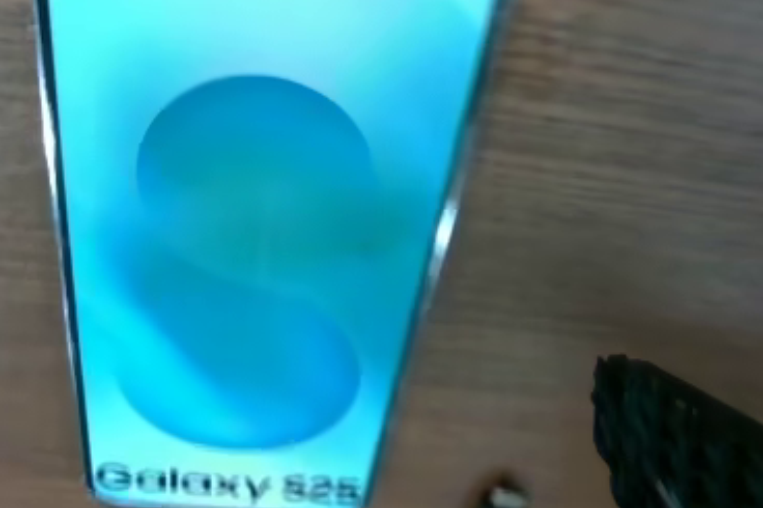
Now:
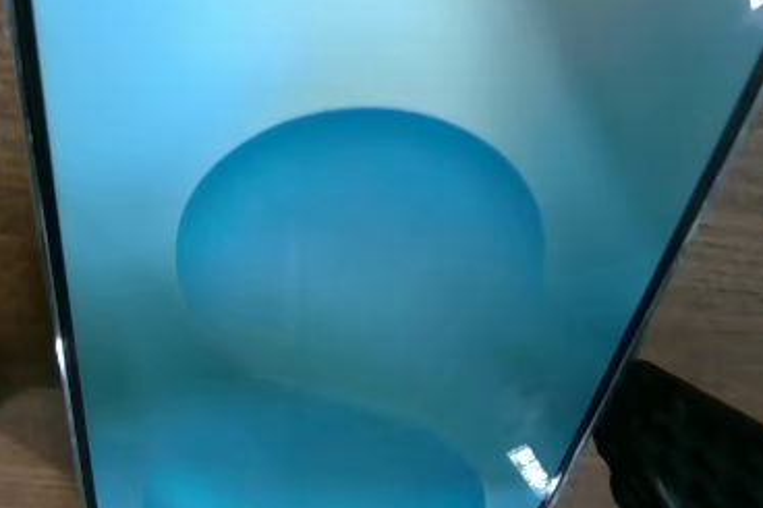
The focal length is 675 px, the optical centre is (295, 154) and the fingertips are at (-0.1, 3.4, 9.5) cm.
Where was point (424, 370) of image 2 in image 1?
[305, 255]
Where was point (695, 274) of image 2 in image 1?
[492, 196]
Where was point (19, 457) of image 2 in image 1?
[24, 340]
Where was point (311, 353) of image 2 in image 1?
[228, 242]
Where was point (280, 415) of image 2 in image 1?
[210, 291]
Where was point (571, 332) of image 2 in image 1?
[400, 227]
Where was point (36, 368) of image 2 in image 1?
[40, 264]
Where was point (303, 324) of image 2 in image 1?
[222, 216]
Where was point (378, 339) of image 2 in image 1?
[272, 232]
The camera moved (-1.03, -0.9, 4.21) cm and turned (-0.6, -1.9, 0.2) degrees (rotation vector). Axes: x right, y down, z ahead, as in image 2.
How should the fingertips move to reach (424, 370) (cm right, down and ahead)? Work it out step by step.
In image 1: (305, 255)
Lens distortion: small
With the camera's turn undone = (305, 255) rotated by (0.6, 1.9, -0.2) degrees = (328, 248)
Disparity in y = 248 - 370 = -122 px
Pixels from centre = 248 - 154 = 94 px
Depth = (focal length · move down - pixels from centre · move ahead) / disparity = (675 · (-0.9) - 94 · 4.21) / (-122) = (-607.5 - 395.74) / (-122) = -1003.24 / (-122) = 8.2 cm
Right of the camera = (x - centre x) · depth / focal length = (424 - 295) · 8.2 / 675 = 1.6 cm
Down from the camera = (y - centre y) · depth / focal length = (370 - 154) · 8.2 / 675 = 2.6 cm
From the fingertips = (right, down, depth) - fingertips = (1.6, 2.6, 8.2) - (-0.1, 3.4, 9.5) = (1.7, -0.8, -1.3) cm
Between the fingers? maybe
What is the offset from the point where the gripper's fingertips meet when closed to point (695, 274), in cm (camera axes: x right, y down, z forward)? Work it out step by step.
In image 1: (492, 196)
Lens distortion: small
With the camera's turn undone = (492, 196) rotated by (0.6, 1.9, -0.2) degrees = (517, 189)
Disparity in x = 517 - 695 = -178 px
Pixels from centre = 517 - 295 = 222 px
Depth = (focal length · move right - pixels from centre · move ahead) / disparity = (675 · (-1.03) - 222 · 4.21) / (-178) = (-695.25 - 934.62) / (-178) = -1629.87 / (-178) = 9.2 cm
Right of the camera = (x - centre x) · depth / focal length = (695 - 295) · 9.2 / 675 = 5.5 cm
Down from the camera = (y - centre y) · depth / focal length = (274 - 154) · 9.2 / 675 = 1.6 cm
From the fingertips = (right, down, depth) - fingertips = (5.5, 1.6, 9.2) - (-0.1, 3.4, 9.5) = (5.6, -1.8, -0.3) cm
Between the fingers? no
